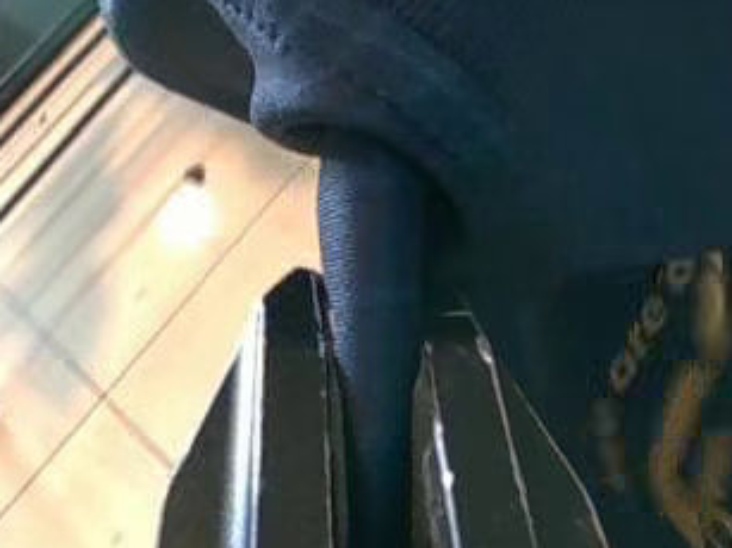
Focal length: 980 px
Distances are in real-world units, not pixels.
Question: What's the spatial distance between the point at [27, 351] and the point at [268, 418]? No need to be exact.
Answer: Approx. 1179 millimetres.

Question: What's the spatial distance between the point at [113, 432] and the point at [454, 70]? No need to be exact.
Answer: Approx. 1041 millimetres.

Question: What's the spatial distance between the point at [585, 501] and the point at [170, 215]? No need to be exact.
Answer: Approx. 1171 millimetres.

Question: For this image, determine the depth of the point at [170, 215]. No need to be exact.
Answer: Approx. 1211 millimetres.

